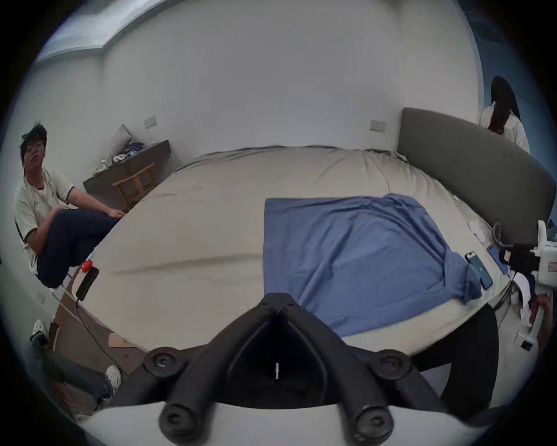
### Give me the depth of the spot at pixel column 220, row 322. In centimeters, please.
around 27.4 centimetres

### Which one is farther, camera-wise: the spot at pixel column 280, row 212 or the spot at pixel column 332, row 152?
the spot at pixel column 332, row 152

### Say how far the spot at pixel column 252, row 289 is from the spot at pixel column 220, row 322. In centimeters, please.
around 9.8 centimetres

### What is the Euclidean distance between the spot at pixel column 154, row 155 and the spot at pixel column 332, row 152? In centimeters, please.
around 153.4 centimetres

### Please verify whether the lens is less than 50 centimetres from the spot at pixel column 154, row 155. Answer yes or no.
no

